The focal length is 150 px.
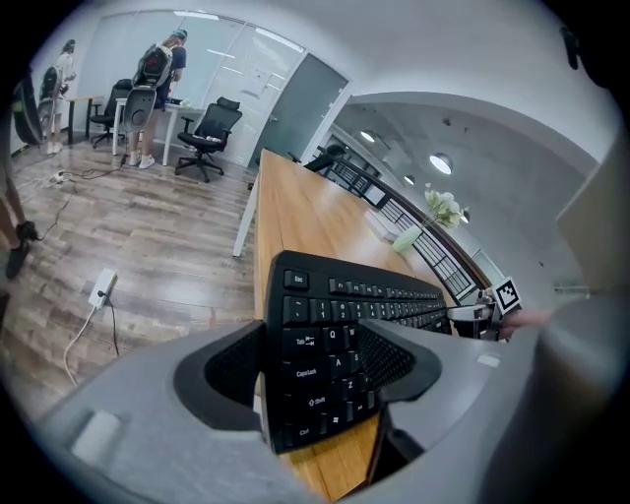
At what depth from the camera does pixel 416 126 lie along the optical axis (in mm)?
2887

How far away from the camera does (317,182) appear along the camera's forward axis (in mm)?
680

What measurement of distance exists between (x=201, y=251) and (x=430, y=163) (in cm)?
609.6

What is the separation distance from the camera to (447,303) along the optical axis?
52.1 centimetres

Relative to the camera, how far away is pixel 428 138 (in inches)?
114.98

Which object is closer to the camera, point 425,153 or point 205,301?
point 205,301

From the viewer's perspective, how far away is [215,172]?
5.869 ft

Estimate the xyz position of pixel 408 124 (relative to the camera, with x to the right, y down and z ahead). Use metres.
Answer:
(2.644, -3.596, 3.072)

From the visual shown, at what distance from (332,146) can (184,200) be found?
5.202 feet

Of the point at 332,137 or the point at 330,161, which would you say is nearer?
the point at 330,161

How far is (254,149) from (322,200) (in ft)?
9.033

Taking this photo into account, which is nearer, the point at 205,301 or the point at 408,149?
the point at 205,301

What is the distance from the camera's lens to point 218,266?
0.939 meters

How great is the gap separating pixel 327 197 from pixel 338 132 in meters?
6.180

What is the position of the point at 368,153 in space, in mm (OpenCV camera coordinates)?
(2191, -4005, 5298)

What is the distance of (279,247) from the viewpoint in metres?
0.218

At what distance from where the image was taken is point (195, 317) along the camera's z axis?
0.648 m
